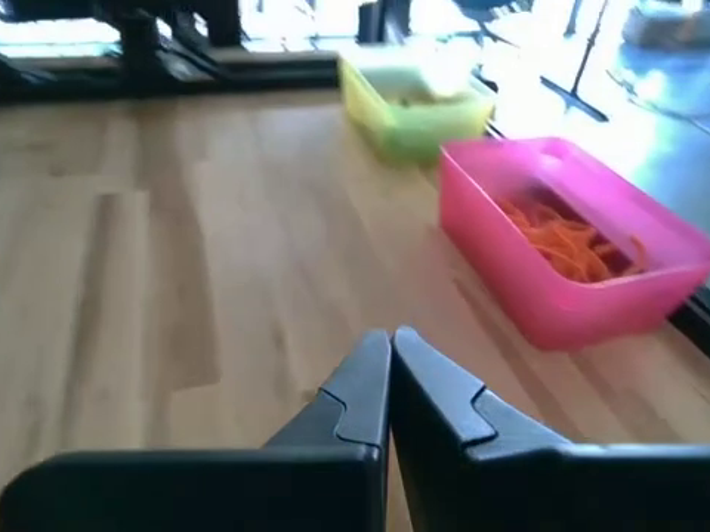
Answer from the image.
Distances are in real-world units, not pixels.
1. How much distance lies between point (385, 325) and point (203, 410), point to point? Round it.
about 13 cm
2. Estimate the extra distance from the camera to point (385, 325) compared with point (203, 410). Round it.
about 6 cm
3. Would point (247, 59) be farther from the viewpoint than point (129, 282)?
yes
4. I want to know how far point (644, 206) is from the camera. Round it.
about 36 cm
